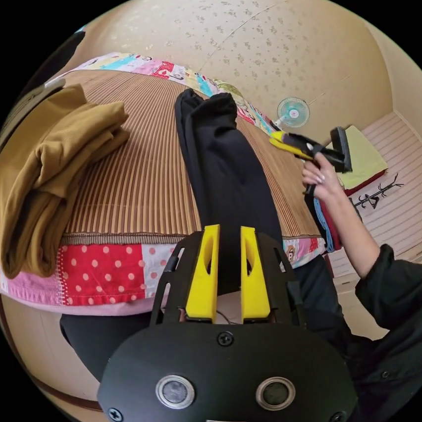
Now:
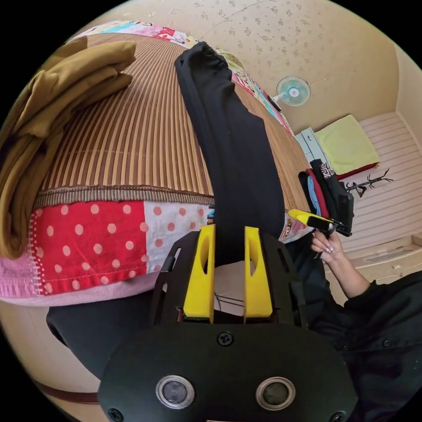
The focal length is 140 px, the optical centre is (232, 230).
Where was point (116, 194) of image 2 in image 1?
[120, 239]
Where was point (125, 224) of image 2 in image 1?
[127, 260]
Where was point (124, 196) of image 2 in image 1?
[126, 240]
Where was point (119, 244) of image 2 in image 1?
[123, 275]
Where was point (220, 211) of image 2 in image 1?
hidden
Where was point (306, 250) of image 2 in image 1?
[315, 274]
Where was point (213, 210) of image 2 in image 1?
hidden
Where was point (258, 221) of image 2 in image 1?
hidden
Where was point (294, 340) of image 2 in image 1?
on the gripper
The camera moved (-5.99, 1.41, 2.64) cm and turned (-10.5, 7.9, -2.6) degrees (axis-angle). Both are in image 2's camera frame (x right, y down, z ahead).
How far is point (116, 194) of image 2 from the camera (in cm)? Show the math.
Match in image 1: (120, 239)
Lens distortion: too large to triangulate
Estimated depth ≈ 10.8 cm
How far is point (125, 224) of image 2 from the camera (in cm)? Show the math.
Match in image 1: (127, 260)
Lens distortion: too large to triangulate
Estimated depth ≈ 11.8 cm
